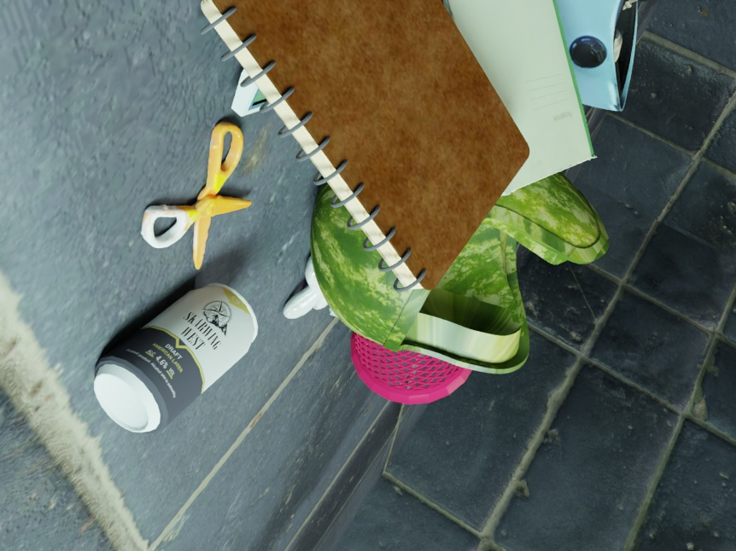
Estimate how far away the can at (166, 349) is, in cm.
57.4
